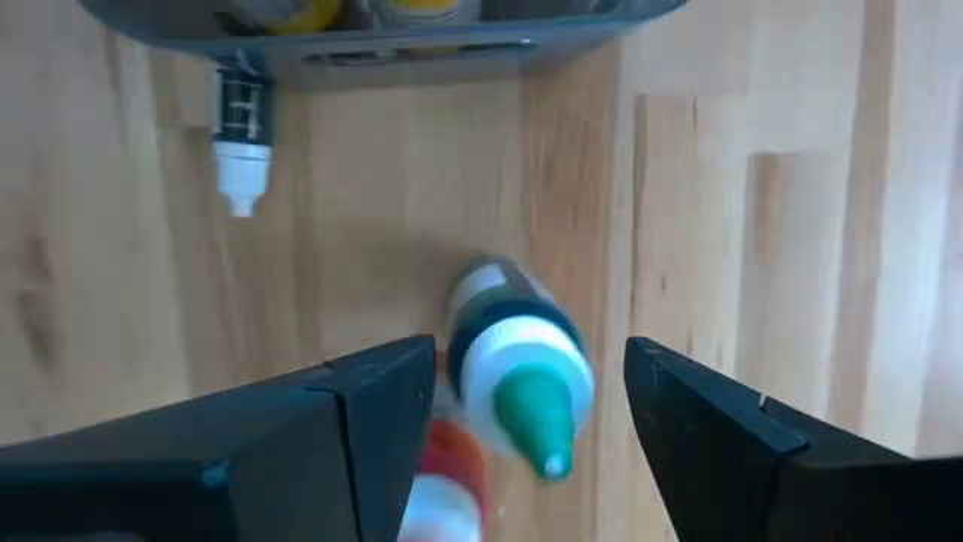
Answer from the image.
fingertips → the green-capped bottle at pixel column 518, row 381 (m)	0.017
